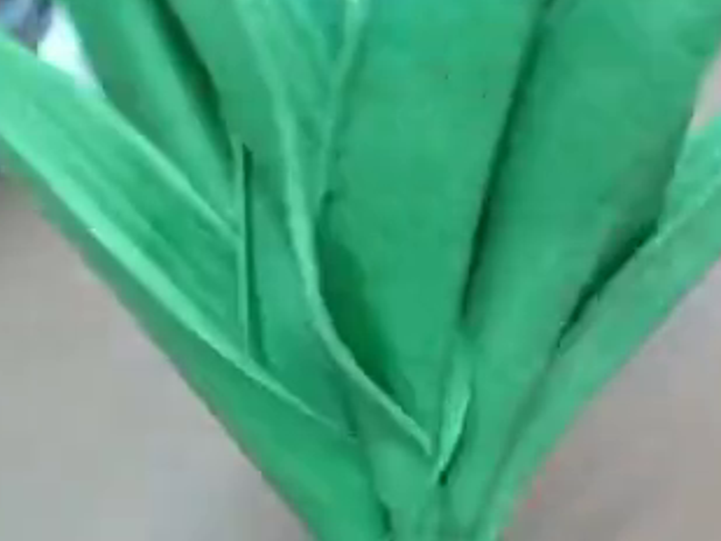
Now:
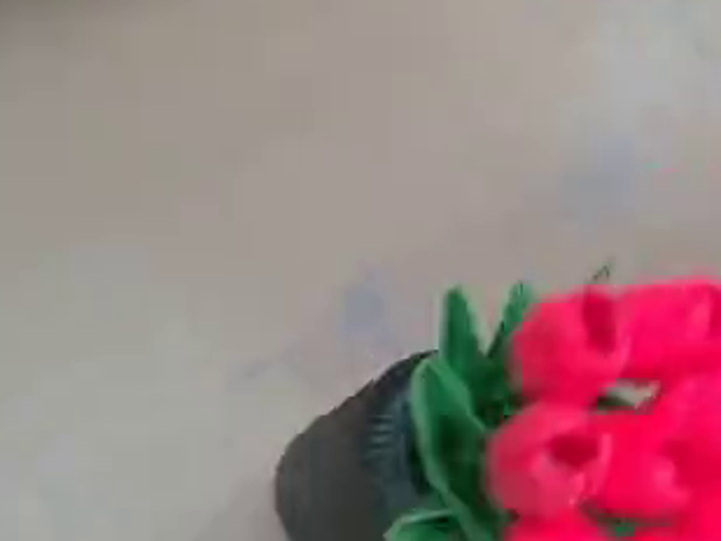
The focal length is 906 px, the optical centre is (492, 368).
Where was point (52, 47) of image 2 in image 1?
[69, 249]
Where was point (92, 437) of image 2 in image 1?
out of view
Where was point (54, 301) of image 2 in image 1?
[59, 511]
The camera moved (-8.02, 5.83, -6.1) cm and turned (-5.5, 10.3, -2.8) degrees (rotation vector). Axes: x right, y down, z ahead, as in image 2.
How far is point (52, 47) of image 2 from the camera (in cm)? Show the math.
Same point in image 1: (69, 249)
Lens distortion: small
Without the rotation = (69, 249) rotated by (5.5, -10.3, 2.8) degrees = (-152, 113)
Disparity in x = -152 − 52 = -204 px
Pixels from centre = -152 − 492 = -644 px
Depth = (focal length × move right − pixels from centre × move ahead) ÷ disparity = (906 × (-8.02) − (-644) × (-6.1)) ÷ (-204) = (-7266.12 − 3928.4) ÷ (-204) = -11194.52 ÷ (-204) = 54.9 cm
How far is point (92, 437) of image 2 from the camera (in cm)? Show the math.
Same point in image 1: out of view, so can't triangulate
Estimated depth ≈ 51.0 cm
